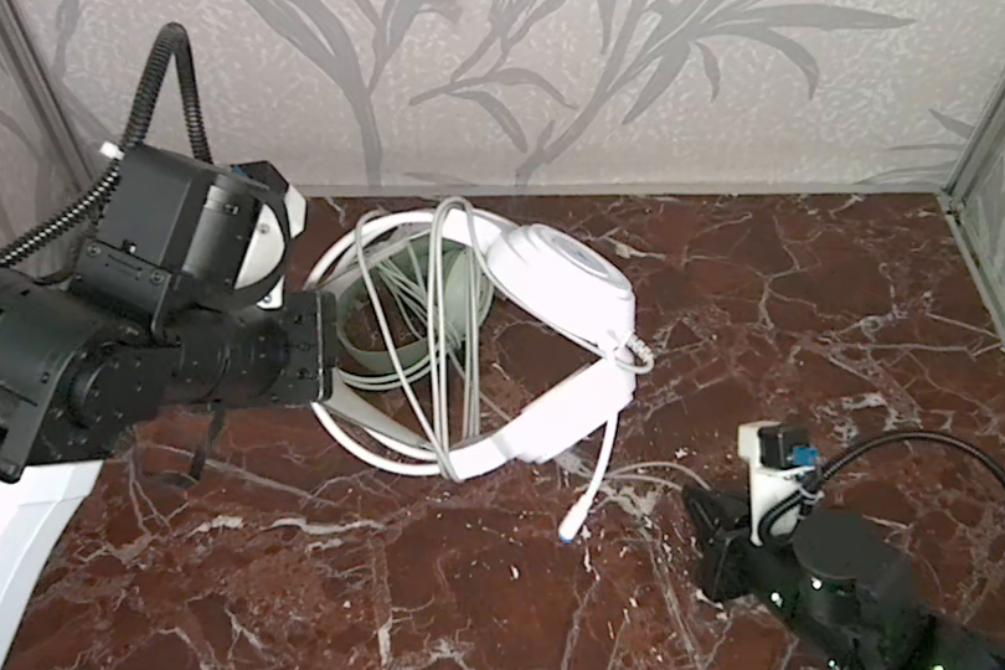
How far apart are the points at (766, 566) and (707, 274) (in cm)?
50.8
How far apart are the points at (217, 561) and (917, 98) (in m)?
1.005
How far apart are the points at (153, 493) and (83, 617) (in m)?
0.133
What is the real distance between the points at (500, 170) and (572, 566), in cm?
55.9
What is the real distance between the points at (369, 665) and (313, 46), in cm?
69.2
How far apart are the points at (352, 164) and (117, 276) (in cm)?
83.3
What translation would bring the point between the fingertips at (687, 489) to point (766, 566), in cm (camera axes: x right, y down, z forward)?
3.5, 3.2, -11.2
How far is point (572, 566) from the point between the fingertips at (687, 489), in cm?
16.8
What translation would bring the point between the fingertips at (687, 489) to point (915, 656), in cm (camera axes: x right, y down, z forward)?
10.9, 6.6, -19.8
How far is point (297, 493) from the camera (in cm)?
95.9
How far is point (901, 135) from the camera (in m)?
1.220
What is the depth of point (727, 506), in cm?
74.0
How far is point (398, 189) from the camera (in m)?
1.270
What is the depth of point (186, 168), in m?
0.422
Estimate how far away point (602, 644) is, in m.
0.858
